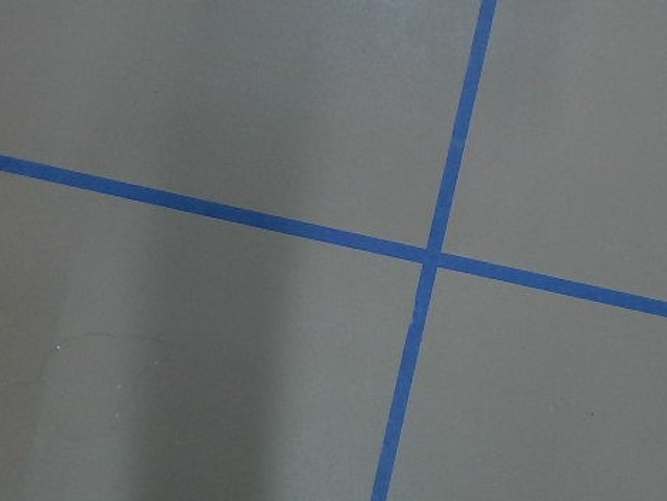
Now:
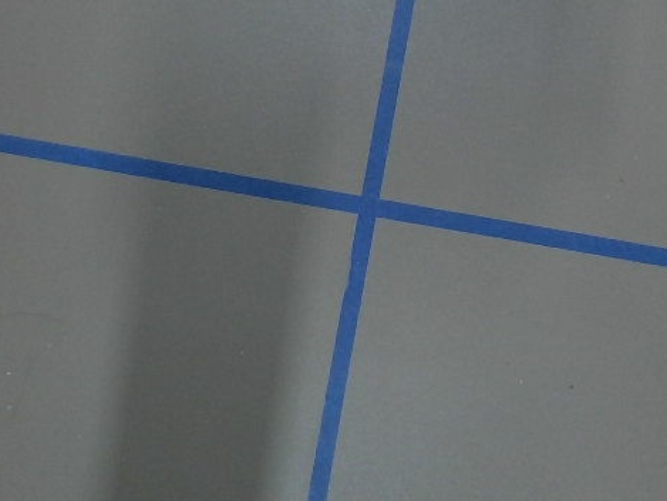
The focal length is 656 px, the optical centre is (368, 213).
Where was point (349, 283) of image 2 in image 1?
[412, 321]
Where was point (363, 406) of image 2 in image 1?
[419, 425]
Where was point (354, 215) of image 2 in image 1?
[419, 264]
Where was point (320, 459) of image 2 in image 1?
[382, 469]
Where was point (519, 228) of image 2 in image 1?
[555, 281]
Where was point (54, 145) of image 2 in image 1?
[169, 194]
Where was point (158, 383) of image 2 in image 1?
[247, 400]
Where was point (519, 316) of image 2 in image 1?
[552, 355]
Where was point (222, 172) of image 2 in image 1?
[310, 224]
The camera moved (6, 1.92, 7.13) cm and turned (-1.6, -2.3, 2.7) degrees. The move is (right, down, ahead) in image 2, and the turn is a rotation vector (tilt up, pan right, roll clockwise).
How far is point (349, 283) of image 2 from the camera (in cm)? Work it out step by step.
Same point in image 1: (412, 321)
Lens distortion: small
With the camera's turn undone = (412, 321) rotated by (1.6, 2.3, -2.7) degrees = (443, 300)
Shift in x = 443 - 349 = 94 px
Pixels from centre = 443 - 368 = 75 px
Depth = (focal length × move right - pixels from centre × move ahead) / shift = (656 × 6 - 75 × 7.13) / 94 = (3936 - 534.75) / 94 = 3401.25 / 94 = 36.2 cm
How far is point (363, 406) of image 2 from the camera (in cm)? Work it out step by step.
Same point in image 1: (419, 425)
Lens distortion: small
With the camera's turn undone = (419, 425) rotated by (1.6, 2.3, -2.7) degrees = (455, 403)
Shift in x = 455 - 363 = 92 px
Pixels from centre = 455 - 368 = 87 px
Depth = (focal length × move right - pixels from centre × move ahead) / shift = (656 × 6 - 87 × 7.13) / 92 = (3936 - 620.31) / 92 = 3315.69 / 92 = 36.0 cm
